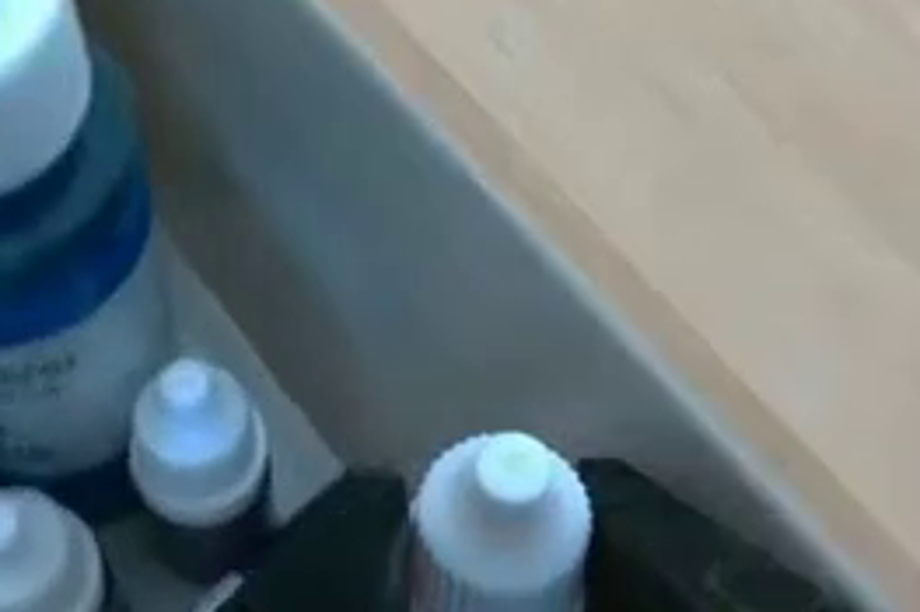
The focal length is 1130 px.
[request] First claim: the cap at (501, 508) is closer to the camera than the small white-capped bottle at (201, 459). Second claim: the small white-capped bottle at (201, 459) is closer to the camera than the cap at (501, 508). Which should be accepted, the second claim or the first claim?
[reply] the first claim
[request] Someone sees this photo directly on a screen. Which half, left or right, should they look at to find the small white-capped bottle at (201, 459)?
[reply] left
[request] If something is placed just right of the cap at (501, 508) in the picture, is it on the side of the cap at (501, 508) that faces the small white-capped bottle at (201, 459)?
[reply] no
